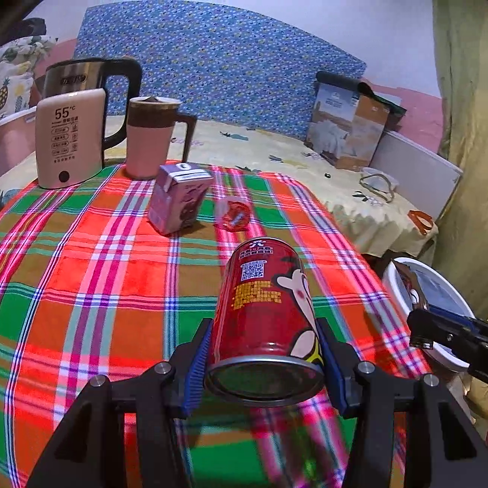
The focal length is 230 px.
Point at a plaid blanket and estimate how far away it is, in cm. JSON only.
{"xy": [77, 290], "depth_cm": 15.1}
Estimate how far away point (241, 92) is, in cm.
112.9
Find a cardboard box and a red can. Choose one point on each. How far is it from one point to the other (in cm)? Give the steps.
Cardboard box: at (350, 117), depth ≈ 103.9 cm
Red can: at (264, 358), depth ≈ 7.4 cm
Offset in the image plane ≈ 96.4 cm
Depth offset = 103.9 − 7.4 = 96.5 cm
Straight-line distance = √(offset in the image plane² + depth offset²) = √(96.4² + 96.5²) = 136.4 cm
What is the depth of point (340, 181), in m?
0.949
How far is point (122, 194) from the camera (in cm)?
27.8
